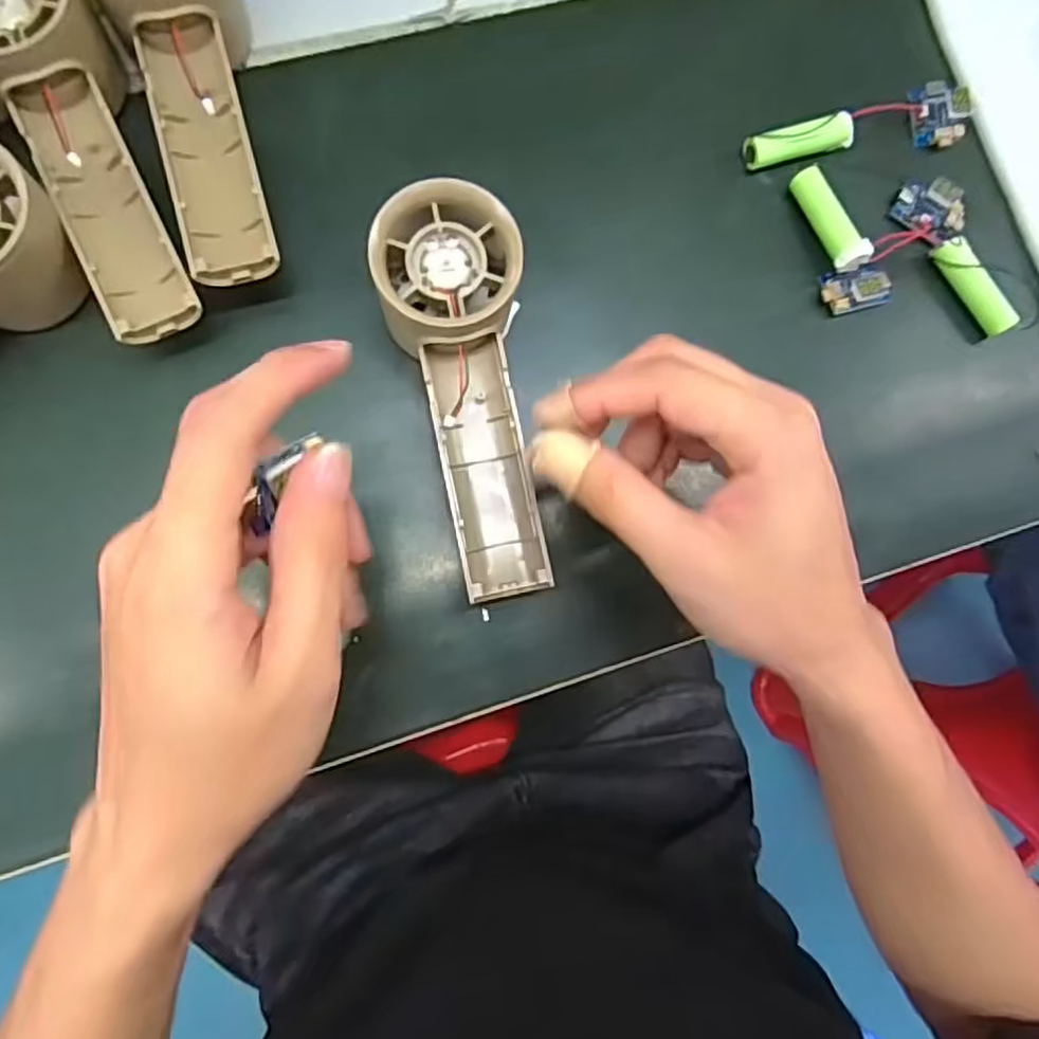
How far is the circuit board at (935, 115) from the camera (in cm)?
35.2
